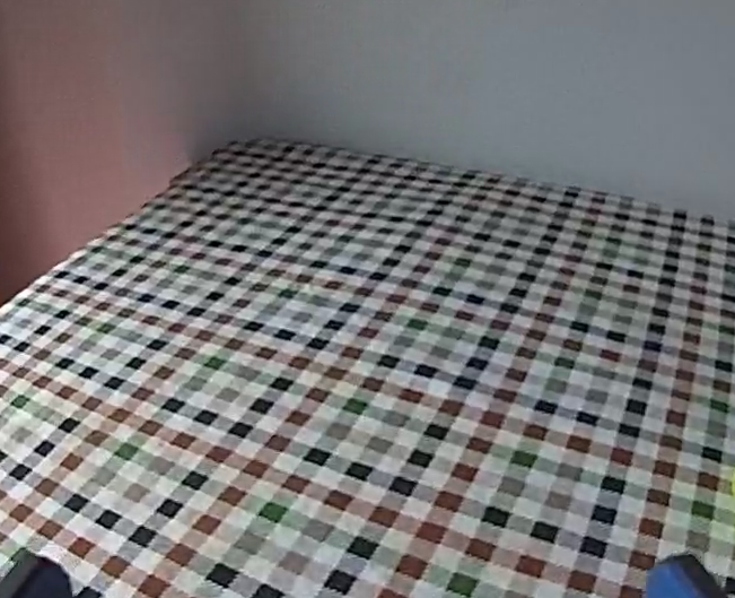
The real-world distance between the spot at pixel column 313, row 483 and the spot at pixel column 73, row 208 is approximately 43.7 centimeters.
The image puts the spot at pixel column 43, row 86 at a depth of 48.5 centimeters.
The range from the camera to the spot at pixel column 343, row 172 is 38.2 centimeters.
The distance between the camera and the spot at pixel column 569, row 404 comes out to 22.3 centimeters.
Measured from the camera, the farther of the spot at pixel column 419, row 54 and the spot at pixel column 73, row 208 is the spot at pixel column 73, row 208.
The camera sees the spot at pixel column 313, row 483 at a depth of 20.0 centimeters.
